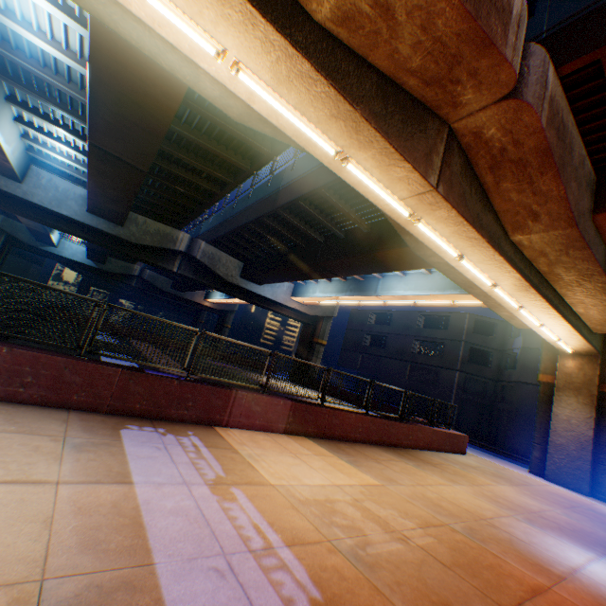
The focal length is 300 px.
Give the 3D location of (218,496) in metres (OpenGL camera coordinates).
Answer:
(-1.19, -2.71, -4.24)

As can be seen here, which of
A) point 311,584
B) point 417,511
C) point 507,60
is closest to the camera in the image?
point 311,584

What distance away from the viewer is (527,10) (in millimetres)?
7172

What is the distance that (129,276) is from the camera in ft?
148

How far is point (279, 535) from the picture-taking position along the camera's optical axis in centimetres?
374

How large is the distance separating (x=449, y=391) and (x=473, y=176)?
90.6 ft

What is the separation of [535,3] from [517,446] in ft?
91.7

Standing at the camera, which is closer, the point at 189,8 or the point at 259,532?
the point at 259,532

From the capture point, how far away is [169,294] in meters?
48.2

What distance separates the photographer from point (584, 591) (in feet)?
14.9

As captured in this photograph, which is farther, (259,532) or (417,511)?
(417,511)

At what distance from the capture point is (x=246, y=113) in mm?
6508

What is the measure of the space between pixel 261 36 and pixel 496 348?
3354cm

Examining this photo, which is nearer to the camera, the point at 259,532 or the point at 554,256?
the point at 259,532

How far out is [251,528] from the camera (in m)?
3.71

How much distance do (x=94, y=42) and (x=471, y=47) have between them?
25.8 feet

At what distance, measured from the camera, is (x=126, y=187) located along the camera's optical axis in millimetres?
14312

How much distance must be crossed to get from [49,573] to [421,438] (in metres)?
13.0

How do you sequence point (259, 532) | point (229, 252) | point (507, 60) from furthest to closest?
1. point (229, 252)
2. point (507, 60)
3. point (259, 532)

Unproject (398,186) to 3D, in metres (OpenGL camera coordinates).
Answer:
(2.03, 2.49, -6.45)

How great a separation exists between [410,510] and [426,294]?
13.3 metres

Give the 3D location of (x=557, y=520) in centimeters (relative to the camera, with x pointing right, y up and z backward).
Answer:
(665, -568, -793)

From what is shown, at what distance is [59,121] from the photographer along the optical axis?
13.3 meters
